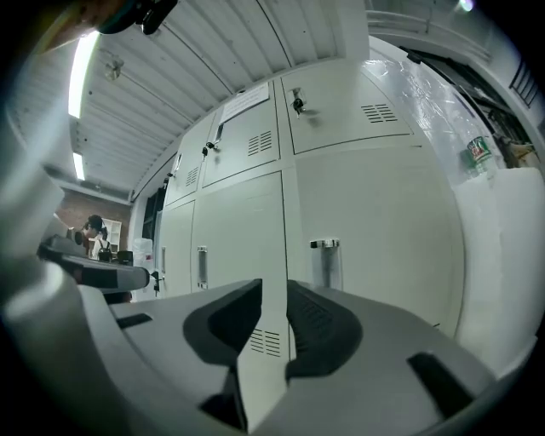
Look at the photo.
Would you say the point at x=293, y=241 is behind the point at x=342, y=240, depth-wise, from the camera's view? yes
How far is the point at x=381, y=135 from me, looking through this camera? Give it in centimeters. The camera is separated from the point at x=381, y=135 by 18.2 centimetres.
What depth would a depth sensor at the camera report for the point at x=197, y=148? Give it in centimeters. Measured from the camera, the point at x=197, y=148 is 44.6 centimetres away.
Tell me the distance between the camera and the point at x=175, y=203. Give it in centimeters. The camera depth at the point at x=175, y=203 is 43.1 centimetres.
